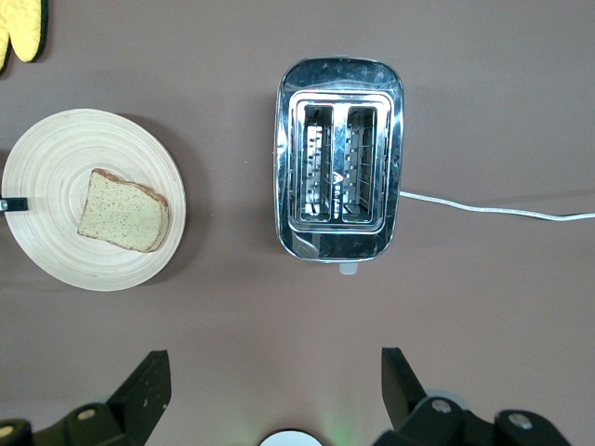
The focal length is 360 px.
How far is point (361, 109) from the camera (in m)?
0.43
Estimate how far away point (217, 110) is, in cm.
60.1
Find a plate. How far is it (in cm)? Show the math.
Pixel: (52, 160)
Edges: (26, 132), (162, 267)
Span in the image = √((162 − 26)² + (267 − 132)²) = 192 px
Real span ≈ 31.0 cm
Distance from the camera = focal length × real span ÷ span in the image = 360 × 31.0 ÷ 192 = 58.1 cm
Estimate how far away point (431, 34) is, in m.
0.58
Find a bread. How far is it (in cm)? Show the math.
Pixel: (125, 214)
Edges: (86, 200), (167, 225)
Span in the image = √((167 − 86)² + (225 − 200)²) = 85 px
Real span ≈ 14.8 cm
Distance from the camera = focal length × real span ÷ span in the image = 360 × 14.8 ÷ 85 = 62.7 cm
